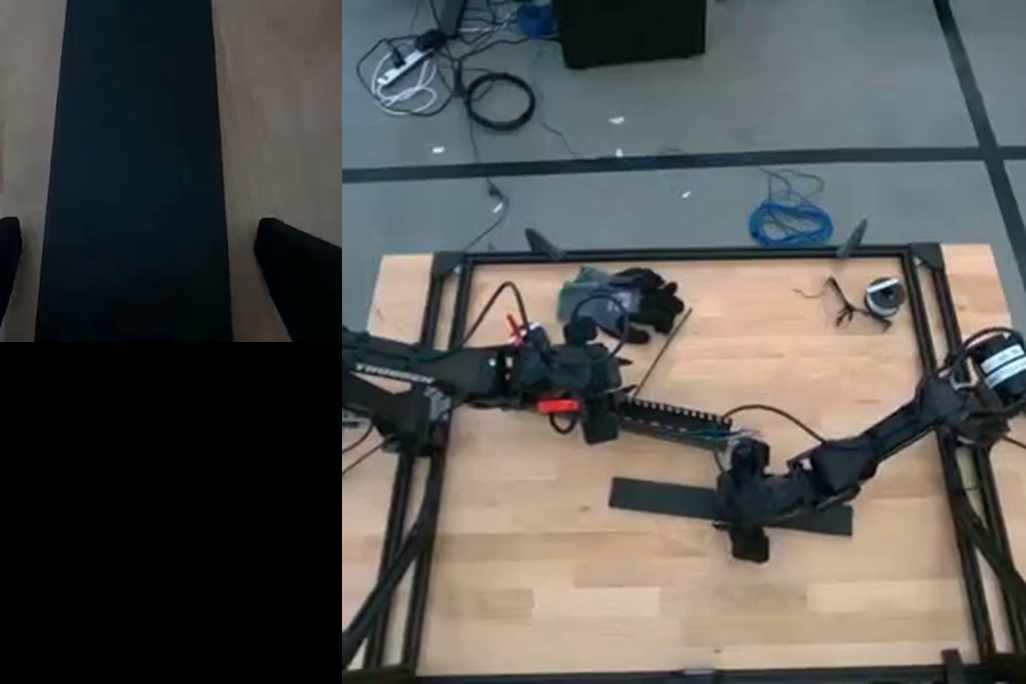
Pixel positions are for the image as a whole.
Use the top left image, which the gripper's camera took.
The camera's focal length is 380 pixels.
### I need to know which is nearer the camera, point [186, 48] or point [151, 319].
That would be point [151, 319].

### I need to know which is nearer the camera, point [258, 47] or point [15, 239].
That would be point [15, 239].

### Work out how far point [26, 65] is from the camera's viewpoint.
Maybe 11.1 cm.

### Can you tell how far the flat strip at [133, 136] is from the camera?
Roughly 10.6 cm.

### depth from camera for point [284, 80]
Approximately 12.4 cm.

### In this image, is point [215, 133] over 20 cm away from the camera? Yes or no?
no

